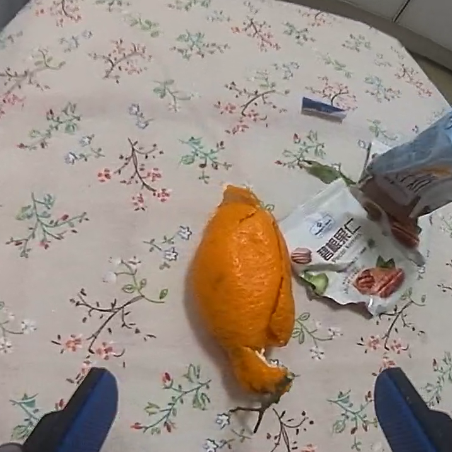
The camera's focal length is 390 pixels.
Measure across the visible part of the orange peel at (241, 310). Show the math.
Real size ≈ 12.0 cm
Edges: (233, 185), (247, 391)
Size in pixels = √((247 - 233)² + (391 - 185)²) = 206 px
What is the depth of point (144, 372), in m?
0.22
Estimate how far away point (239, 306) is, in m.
0.20
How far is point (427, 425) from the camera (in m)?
0.08
